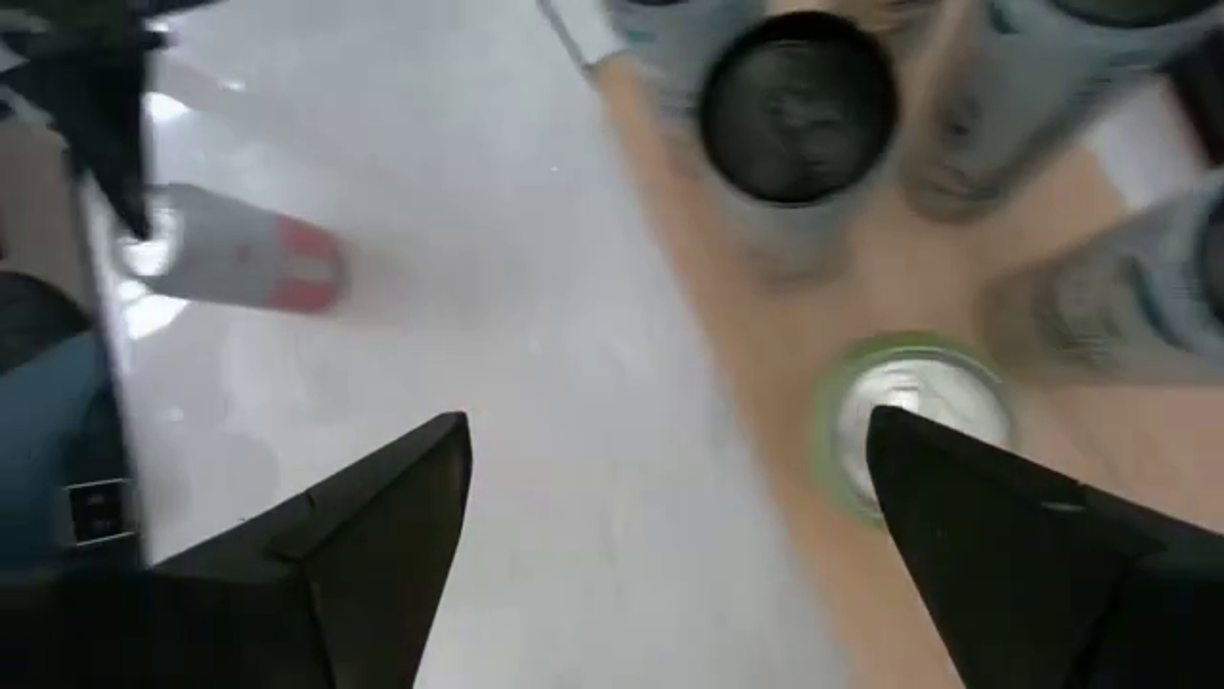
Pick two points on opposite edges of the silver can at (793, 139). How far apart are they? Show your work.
Physical span ≈ 5.2 cm
Opposite edges: (703, 94), (872, 179)
Span in pixels = √((872 − 703)² + (179 − 94)²) = 189 px
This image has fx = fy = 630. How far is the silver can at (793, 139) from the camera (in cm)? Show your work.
Distance = focal length × physical span / span in pixels = 630 × 5.2 / 189 = 17.3 cm
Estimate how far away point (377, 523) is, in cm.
7.2
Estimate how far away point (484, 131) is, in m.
0.422
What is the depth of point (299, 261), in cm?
40.2
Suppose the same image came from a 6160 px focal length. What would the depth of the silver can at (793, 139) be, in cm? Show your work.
Distance = focal length × physical span / span in pixels = 6160 × 5.2 / 189 = 169.5 cm
